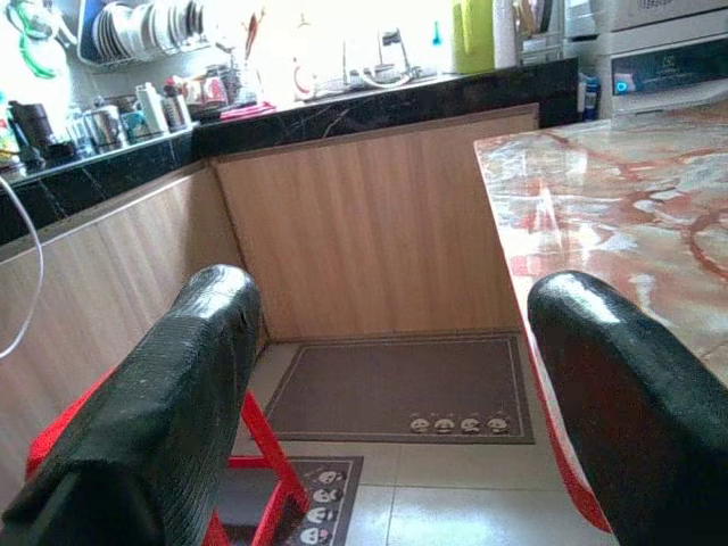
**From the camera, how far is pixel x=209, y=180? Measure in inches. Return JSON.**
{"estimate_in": 49.2}

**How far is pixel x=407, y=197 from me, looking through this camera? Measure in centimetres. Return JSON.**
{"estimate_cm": 118.8}

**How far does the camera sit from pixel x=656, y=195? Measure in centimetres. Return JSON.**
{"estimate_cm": 41.9}

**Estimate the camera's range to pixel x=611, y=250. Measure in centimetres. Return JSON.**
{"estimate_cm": 33.7}

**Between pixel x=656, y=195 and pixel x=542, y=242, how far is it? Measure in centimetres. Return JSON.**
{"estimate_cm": 14.3}

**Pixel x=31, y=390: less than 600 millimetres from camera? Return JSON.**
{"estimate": false}

